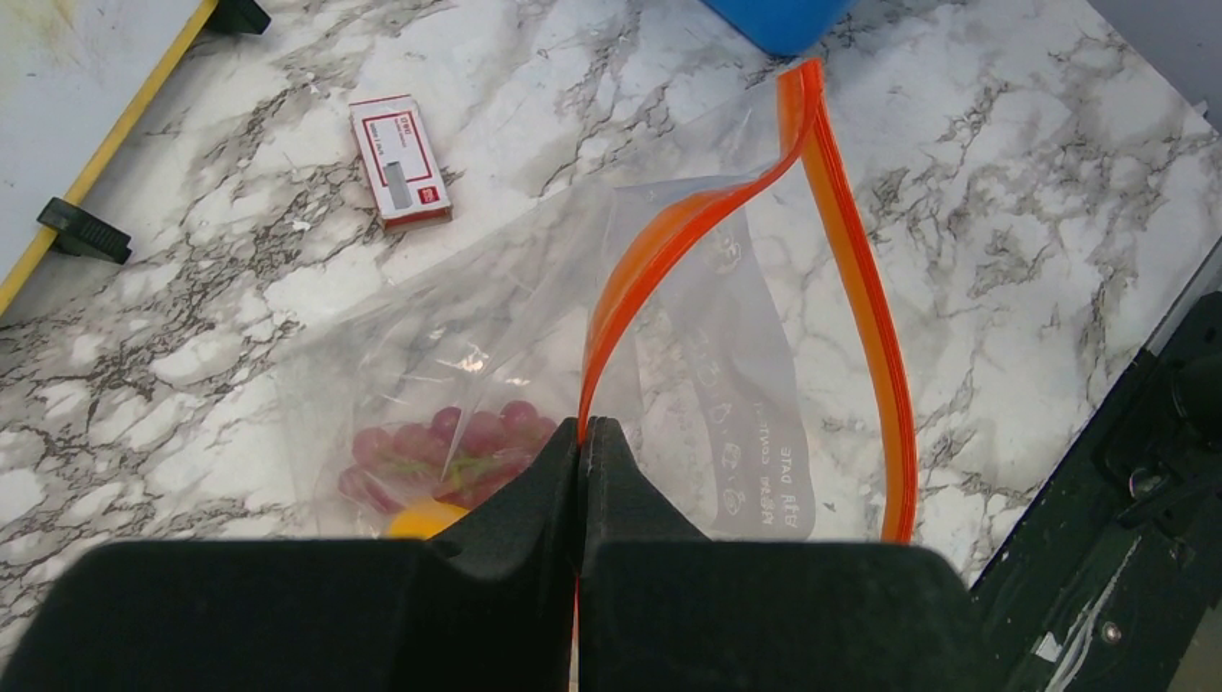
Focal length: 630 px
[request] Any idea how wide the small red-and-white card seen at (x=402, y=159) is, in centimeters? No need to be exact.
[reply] 4 cm
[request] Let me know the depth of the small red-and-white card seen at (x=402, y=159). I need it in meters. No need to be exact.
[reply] 0.34 m
